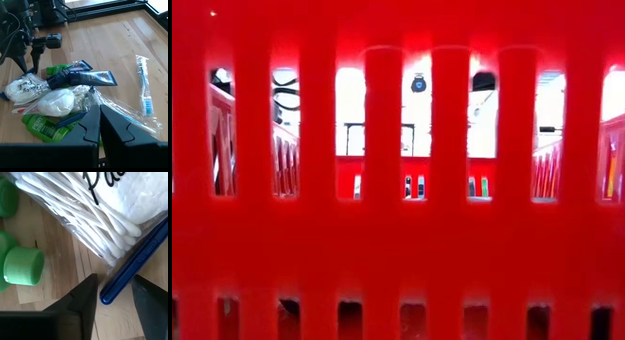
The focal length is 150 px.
Question: To get the tool pointing straight at the blue stick @ x=161, y=233, which way do I go and by how much? Answer in a sentence.
Answer: Shift it 2.7 cm to the right and 3.7 cm up.

Question: Left or right: which way must the jaws travel to line up with the white pouch @ x=156, y=191? Answer in a sentence.
Answer: That's right.

Question: distance camera the blue stick @ x=161, y=233
Tell me briefly.
Answer: 9.4 cm.

